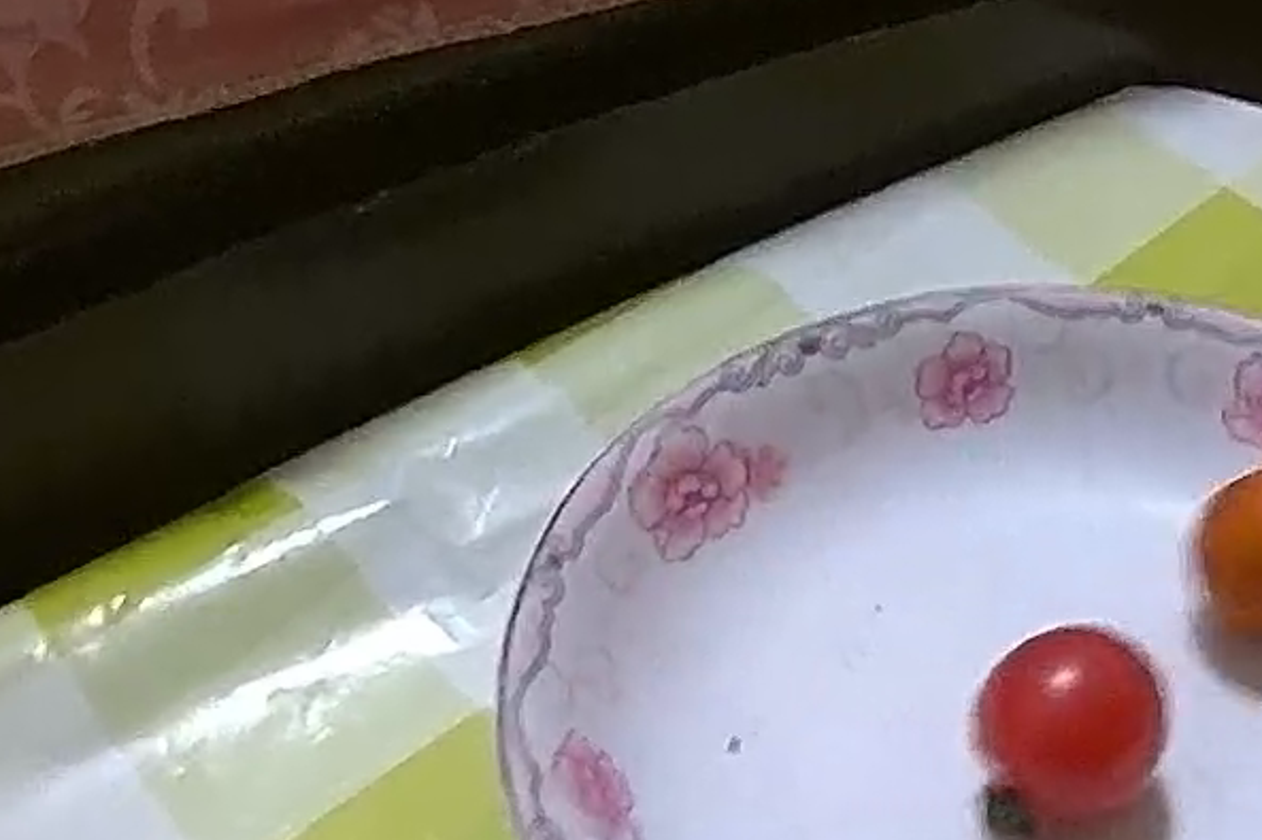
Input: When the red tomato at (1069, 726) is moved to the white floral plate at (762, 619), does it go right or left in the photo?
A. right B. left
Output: B
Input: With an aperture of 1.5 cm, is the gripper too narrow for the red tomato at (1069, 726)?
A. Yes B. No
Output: A
